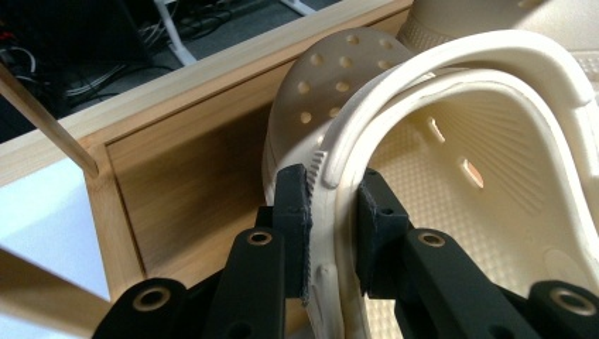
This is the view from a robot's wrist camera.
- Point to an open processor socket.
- No open processor socket in this image.
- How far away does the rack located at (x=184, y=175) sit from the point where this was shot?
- 0.230 metres.
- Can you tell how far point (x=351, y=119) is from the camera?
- 0.086 metres.
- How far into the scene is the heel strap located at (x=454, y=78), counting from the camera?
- 0.093 metres.
